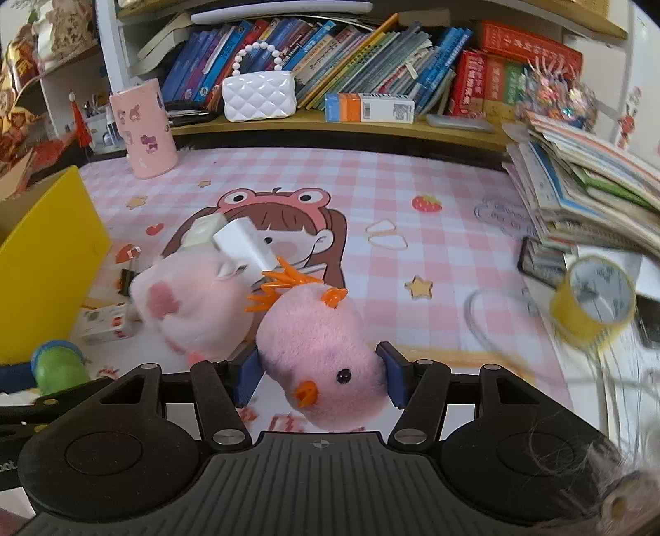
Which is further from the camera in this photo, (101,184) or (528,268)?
(101,184)

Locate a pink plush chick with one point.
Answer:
(318,342)

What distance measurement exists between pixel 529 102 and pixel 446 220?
298 mm

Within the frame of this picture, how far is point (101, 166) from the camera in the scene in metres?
0.540

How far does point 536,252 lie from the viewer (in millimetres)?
281

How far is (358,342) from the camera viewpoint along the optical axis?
0.117m

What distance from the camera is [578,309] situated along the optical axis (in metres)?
0.184

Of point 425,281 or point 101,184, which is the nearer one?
point 425,281

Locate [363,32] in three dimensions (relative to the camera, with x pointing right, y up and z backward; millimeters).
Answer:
(74, 405, -398)

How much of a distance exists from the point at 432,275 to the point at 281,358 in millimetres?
196

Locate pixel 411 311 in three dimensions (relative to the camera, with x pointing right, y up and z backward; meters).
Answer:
(0.075, -0.031, -0.242)

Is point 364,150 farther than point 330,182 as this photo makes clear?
Yes

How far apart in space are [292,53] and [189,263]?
0.450m

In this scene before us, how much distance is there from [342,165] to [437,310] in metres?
0.271

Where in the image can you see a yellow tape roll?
(592, 303)

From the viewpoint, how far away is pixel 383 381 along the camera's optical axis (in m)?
0.113

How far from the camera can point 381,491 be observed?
0.042 metres

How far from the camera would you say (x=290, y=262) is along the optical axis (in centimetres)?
28.8

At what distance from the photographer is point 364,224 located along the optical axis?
32.4 cm
